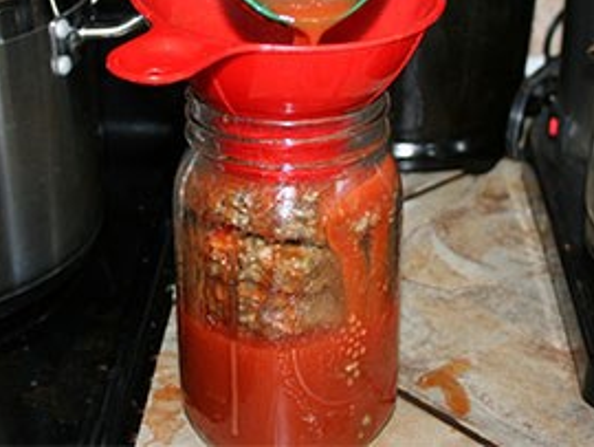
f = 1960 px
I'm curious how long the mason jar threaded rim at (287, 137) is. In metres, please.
The longest visible dimension of the mason jar threaded rim at (287, 137) is 0.088 metres.
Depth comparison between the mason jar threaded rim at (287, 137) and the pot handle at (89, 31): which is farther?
Seen from the camera, of the mason jar threaded rim at (287, 137) and the pot handle at (89, 31) the further one is the pot handle.
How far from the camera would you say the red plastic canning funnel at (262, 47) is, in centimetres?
From the viewpoint of this photo, the red plastic canning funnel at (262, 47) is 79.4 centimetres away.
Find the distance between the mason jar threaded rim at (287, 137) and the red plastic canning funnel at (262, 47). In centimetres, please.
Taking depth into account, the mason jar threaded rim at (287, 137) and the red plastic canning funnel at (262, 47) are 6.2 centimetres apart.
